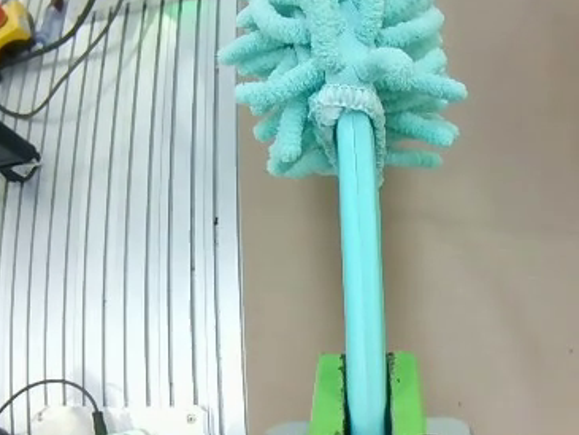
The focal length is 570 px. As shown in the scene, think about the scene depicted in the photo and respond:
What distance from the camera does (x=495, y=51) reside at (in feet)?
1.714

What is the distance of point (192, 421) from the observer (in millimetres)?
615

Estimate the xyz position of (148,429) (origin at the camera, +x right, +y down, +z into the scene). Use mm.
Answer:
(-167, 245, 623)

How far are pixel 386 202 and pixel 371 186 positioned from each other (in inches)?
14.50

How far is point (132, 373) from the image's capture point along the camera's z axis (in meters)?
0.654

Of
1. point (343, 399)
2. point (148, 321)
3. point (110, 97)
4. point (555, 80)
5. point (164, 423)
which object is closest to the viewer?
point (343, 399)

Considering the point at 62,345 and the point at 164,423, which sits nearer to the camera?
the point at 164,423

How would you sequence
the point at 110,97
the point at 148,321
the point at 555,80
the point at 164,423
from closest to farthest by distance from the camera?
the point at 555,80, the point at 164,423, the point at 148,321, the point at 110,97

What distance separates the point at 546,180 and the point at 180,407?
1.510 ft

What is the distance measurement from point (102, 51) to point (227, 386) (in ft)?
1.704

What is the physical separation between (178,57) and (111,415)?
0.482 meters

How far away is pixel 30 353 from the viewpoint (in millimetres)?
692

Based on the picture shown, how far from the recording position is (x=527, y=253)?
46.1cm

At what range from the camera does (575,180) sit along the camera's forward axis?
46.9 cm

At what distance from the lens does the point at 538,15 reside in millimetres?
524

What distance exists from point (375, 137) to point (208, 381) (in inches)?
21.19

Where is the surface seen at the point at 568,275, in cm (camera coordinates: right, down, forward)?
(23.7, 5.0, 44.7)

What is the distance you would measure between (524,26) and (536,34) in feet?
0.051

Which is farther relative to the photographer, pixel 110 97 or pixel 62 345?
pixel 110 97

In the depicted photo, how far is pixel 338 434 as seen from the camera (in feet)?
0.386

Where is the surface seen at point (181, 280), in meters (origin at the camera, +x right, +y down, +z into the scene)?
(-0.130, 0.075, 0.676)

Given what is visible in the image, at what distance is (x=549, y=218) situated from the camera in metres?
0.465

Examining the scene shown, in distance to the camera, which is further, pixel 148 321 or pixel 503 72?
pixel 148 321
